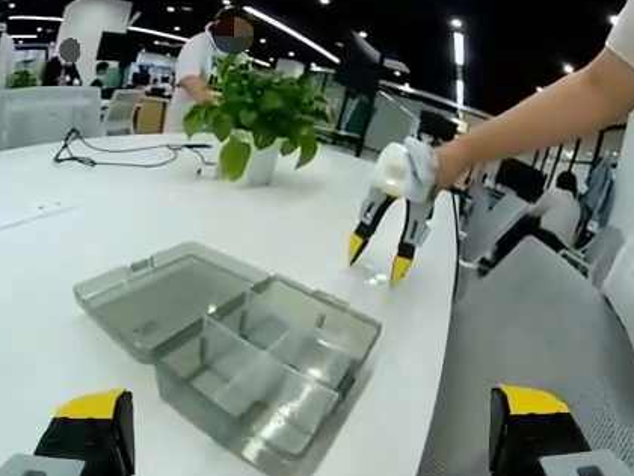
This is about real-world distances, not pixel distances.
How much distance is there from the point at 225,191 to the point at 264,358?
1.690 feet

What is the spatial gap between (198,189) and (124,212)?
0.204 meters

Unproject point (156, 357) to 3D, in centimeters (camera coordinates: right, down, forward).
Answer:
(-10.4, 7.7, 17.7)

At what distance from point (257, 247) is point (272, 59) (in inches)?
232.40

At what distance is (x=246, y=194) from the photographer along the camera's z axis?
676 mm

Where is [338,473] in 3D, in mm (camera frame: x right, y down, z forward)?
(16, 158, 171)

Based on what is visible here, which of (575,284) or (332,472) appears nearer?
(332,472)

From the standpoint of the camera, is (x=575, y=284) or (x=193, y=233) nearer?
(x=575, y=284)

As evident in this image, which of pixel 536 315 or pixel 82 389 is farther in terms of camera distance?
pixel 536 315

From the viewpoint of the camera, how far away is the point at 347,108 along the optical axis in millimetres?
1924

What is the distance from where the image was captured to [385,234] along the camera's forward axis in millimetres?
663

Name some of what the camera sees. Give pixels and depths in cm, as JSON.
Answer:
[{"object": "potted plant", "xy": [255, 118], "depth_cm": 64.4}]

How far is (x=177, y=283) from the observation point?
286 mm

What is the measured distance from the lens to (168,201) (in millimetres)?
523

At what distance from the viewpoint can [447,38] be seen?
146.92 inches

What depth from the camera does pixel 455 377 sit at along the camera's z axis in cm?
29.4

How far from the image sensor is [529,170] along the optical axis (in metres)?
2.764

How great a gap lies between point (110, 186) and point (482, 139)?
2.111 feet
